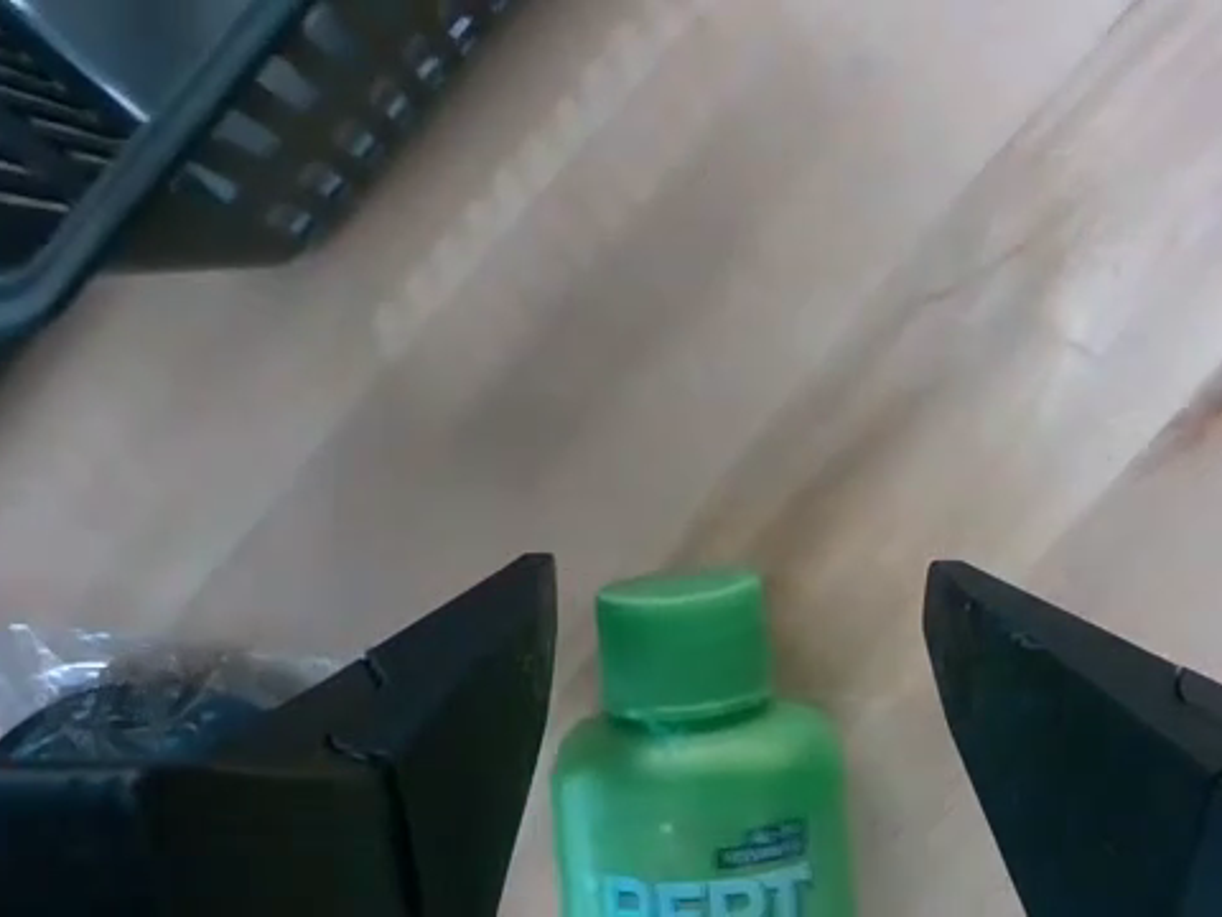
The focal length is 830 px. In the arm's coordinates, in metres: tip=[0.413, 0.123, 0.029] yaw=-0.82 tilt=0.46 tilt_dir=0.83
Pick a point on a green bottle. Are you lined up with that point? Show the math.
Green bottle: at (696, 778)
Spot straight below the gripper: (741, 610)
Gap right in the picture ≈ -0.006 m
Gap up in the picture ≈ -0.019 m
Picture right, in the arm's axes = (cos(yaw), sin(yaw)) = (cos(-0.82), sin(-0.82)) = (0.682, -0.731)
Picture up, in the arm's axes = (-sin(yaw), cos(yaw)) = (0.731, 0.682)
Move = gap right · picture right + gap up · picture up = -0.006 · (0.682, -0.731) + (-0.019) · (0.731, 0.682) = (-0.018, -0.009) m
Goal = tip + move = (0.413, 0.123) + (-0.018, -0.009) = (0.395, 0.114) m
Distance to move = √((-0.018)² + (-0.009)²) = 0.02012 m
Lined up (within 0.02 m)? 0.02012 ≥ 0.02, so no
